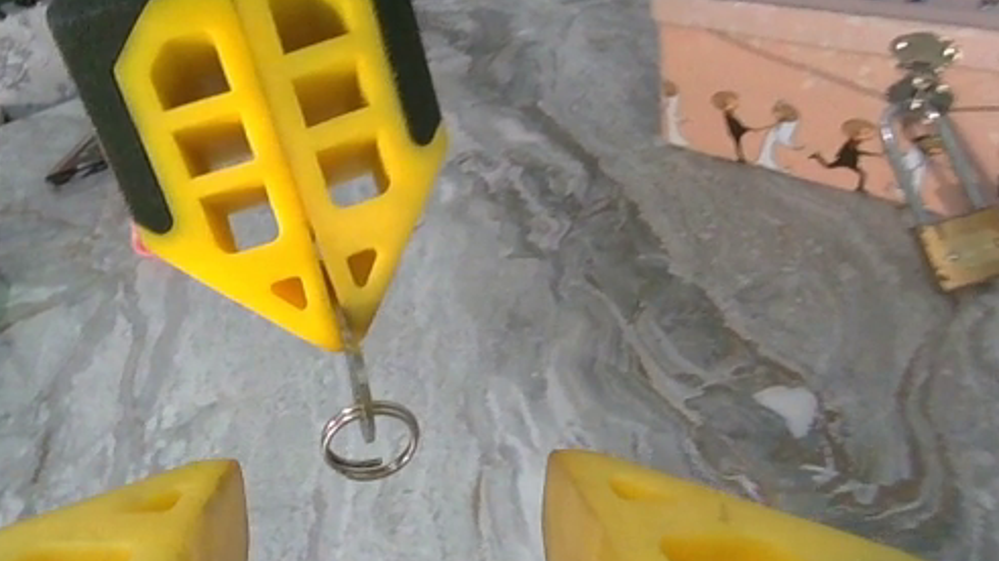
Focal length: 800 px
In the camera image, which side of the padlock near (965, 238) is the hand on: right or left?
Left
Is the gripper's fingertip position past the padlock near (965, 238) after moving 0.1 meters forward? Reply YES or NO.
NO
